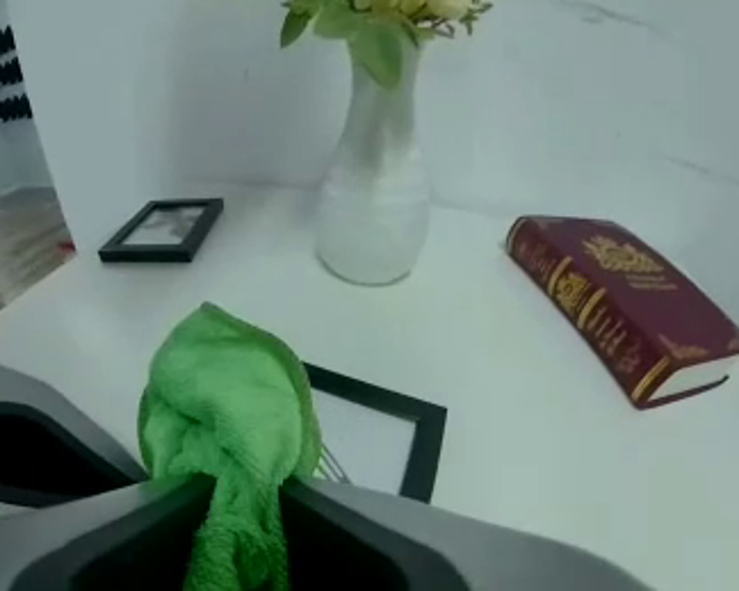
Which of these is closer to the viewer: the spot at pixel (470, 140) or the spot at pixel (181, 464)?
A: the spot at pixel (181, 464) B: the spot at pixel (470, 140)
A: the spot at pixel (181, 464)

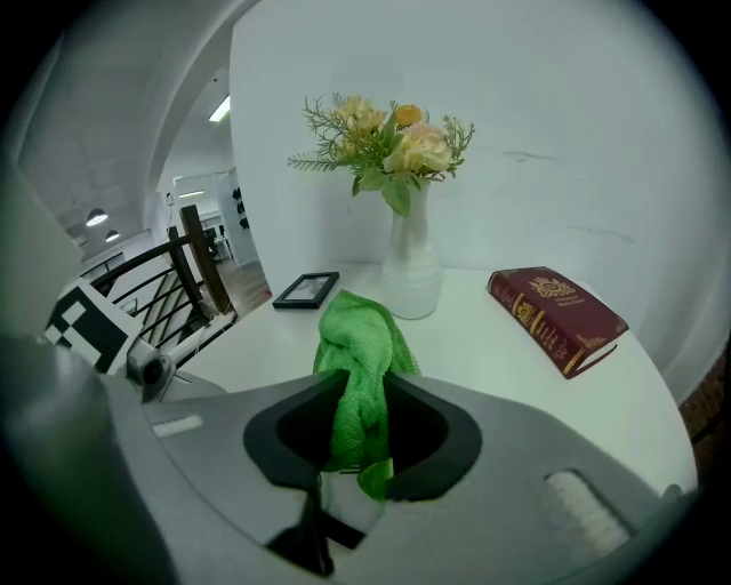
Which of these is closer to the viewer: the spot at pixel (455, 288) or the cloth located at (363, 343)?
A: the spot at pixel (455, 288) B: the cloth located at (363, 343)
B: the cloth located at (363, 343)

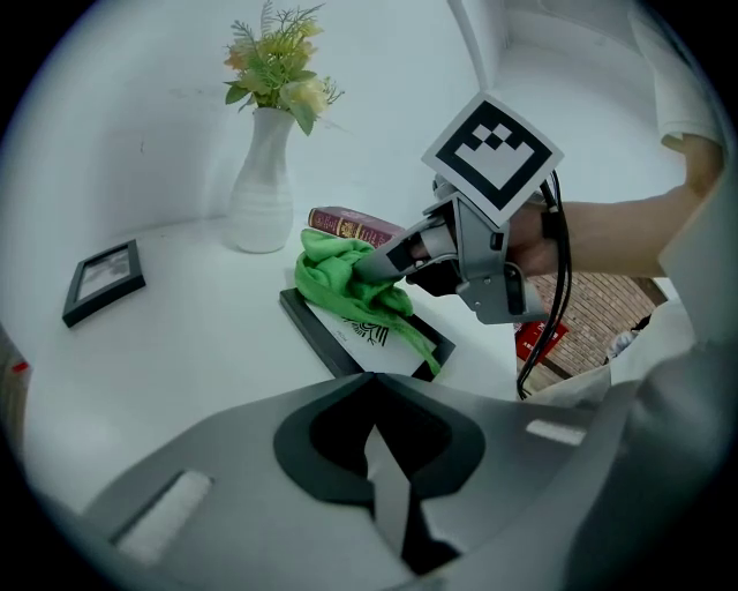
Which of these is closer to the viewer: the green cloth located at (337, 277) or the spot at pixel (475, 284)?
A: the spot at pixel (475, 284) B: the green cloth located at (337, 277)
A: the spot at pixel (475, 284)

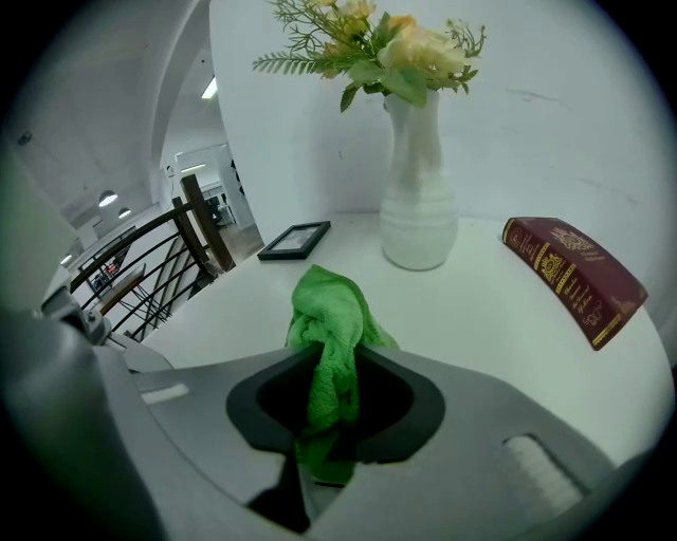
Which of these is closer to the viewer: the spot at pixel (258, 235) or the spot at pixel (401, 300)?
A: the spot at pixel (401, 300) B: the spot at pixel (258, 235)
A: the spot at pixel (401, 300)

